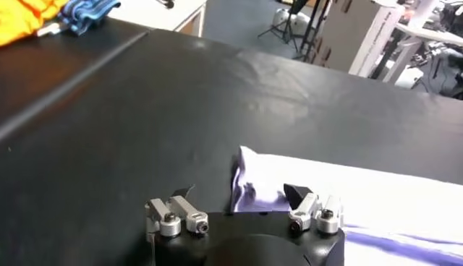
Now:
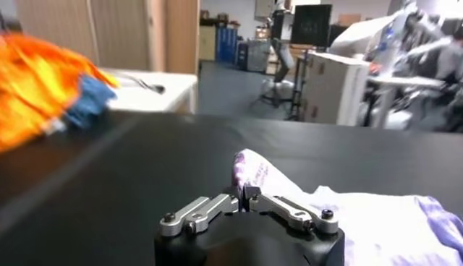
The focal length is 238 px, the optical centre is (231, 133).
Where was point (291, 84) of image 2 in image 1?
[307, 19]
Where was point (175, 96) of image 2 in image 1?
[185, 14]
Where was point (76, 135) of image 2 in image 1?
[71, 41]
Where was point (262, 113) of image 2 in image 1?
[270, 47]
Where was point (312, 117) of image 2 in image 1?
[322, 60]
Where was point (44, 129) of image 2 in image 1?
[36, 28]
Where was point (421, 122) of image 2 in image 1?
[430, 83]
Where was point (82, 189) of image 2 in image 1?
[83, 105]
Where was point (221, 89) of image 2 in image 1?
[230, 13]
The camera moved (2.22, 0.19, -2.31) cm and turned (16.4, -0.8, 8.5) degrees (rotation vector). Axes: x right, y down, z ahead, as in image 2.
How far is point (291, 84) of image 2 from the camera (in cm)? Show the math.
In image 1: (307, 19)
Lens distortion: small
Corrected for the turn = (307, 19) rotated by (-16.4, 0.8, -8.5) degrees = (292, 85)
Parallax in x = 292 - 291 = 1 px, too small to triangulate
Estimated depth ≈ 367.6 cm
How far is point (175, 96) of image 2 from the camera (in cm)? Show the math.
In image 1: (185, 14)
Lens distortion: small
Corrected for the turn = (185, 14) rotated by (-16.4, 0.8, -8.5) degrees = (182, 97)
Parallax in x = 182 - 175 = 7 px, too small to triangulate
Estimated depth ≈ 83.1 cm
